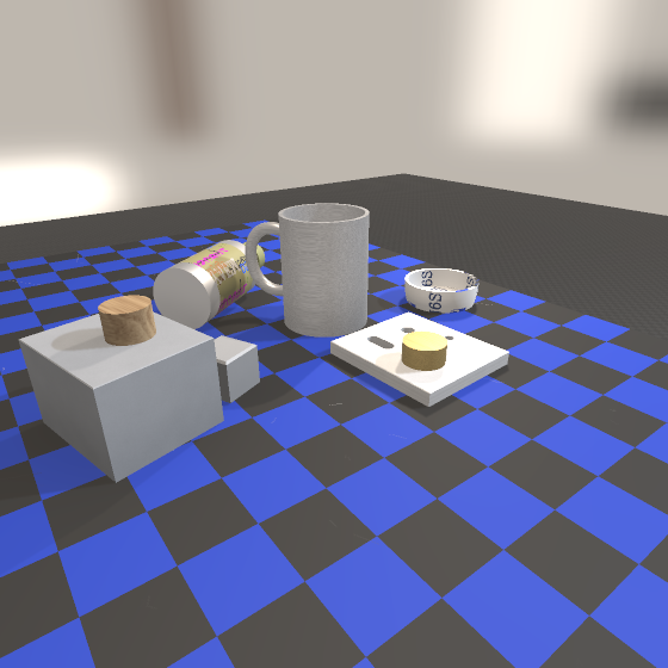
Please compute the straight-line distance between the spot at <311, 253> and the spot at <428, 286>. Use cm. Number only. 16
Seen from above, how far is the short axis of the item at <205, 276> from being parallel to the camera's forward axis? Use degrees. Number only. 72
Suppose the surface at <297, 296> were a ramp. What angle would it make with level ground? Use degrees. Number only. 90
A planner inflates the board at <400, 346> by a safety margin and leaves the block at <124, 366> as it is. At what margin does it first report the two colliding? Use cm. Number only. 10
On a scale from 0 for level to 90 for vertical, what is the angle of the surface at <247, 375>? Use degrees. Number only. 90
